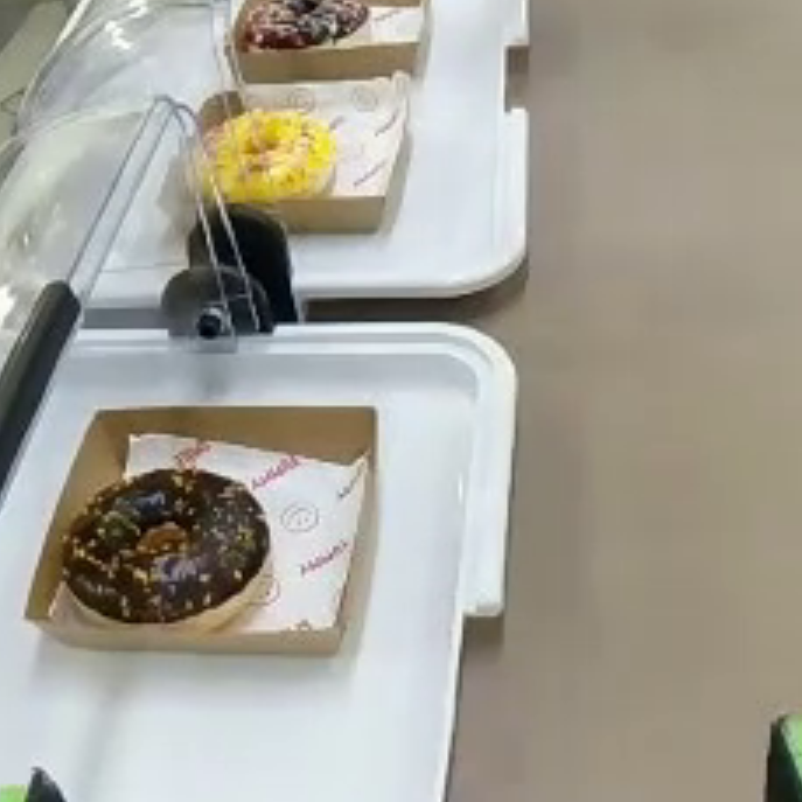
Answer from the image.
Before I do anything, I need to know how wide the chocolate donut @ (173, 548) is. Round it. Tell me briefly.

Edge to edge, the chocolate donut @ (173, 548) spans 9 centimeters.

Before I do anything, I need to know how wide the cardboard box @ (313, 429) is. Round it. Tell me briefly.

Edge to edge, the cardboard box @ (313, 429) spans 15 centimeters.

Estimate depth: the white tray @ (453, 236). Round it. Use a full sentence.

The white tray @ (453, 236) lies at roughly 72 centimeters from the camera.

How far away from the viewer does the cardboard box @ (313, 429) sit? Round it. Use a full sentence.

The image puts the cardboard box @ (313, 429) at a depth of 60 centimeters.

